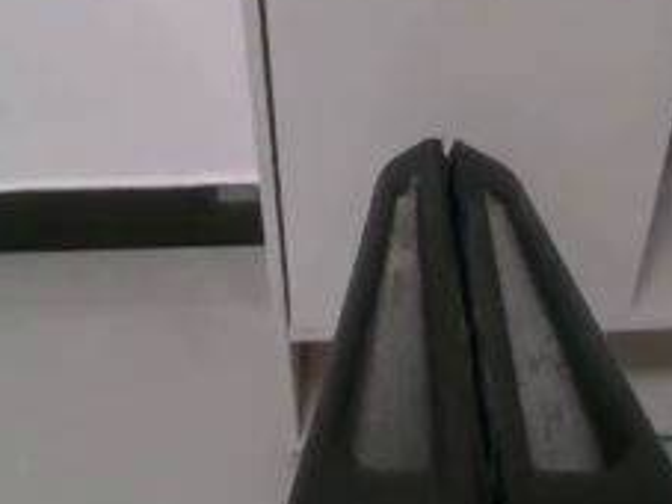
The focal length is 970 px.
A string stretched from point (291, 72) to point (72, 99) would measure 34.6 cm.
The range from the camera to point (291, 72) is 49.2 cm.
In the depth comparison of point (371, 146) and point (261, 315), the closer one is point (371, 146).
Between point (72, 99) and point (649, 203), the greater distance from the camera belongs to point (72, 99).
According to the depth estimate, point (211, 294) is 82.9 cm from the camera.
